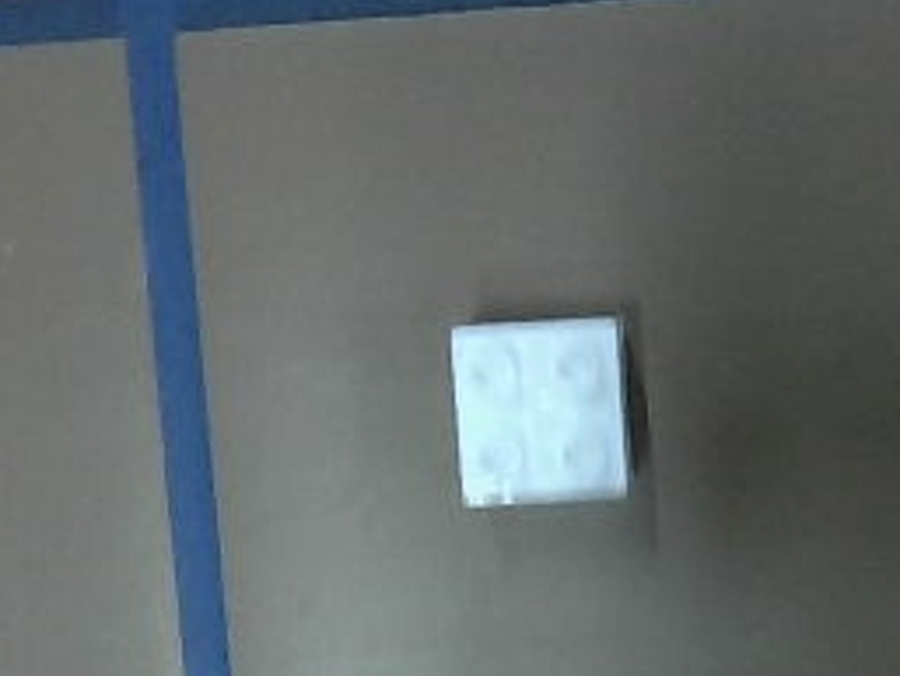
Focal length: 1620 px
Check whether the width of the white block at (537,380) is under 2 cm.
no

